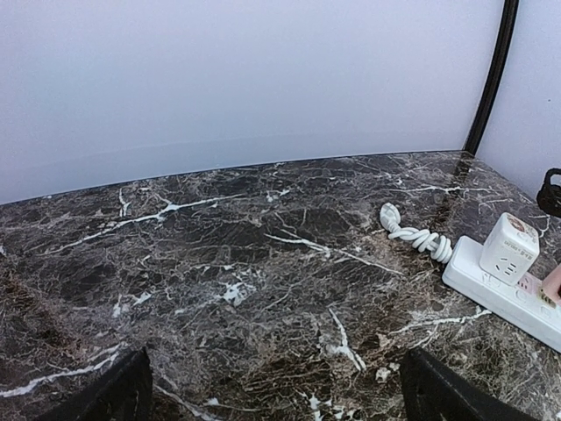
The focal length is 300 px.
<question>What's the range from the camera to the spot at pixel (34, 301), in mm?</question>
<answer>239 mm</answer>
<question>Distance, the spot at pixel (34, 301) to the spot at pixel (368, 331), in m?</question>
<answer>0.344 m</answer>
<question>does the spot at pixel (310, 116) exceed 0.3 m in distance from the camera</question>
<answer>yes</answer>
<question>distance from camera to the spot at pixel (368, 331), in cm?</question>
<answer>26.1 cm</answer>
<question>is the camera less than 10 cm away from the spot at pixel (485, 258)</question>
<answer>no</answer>
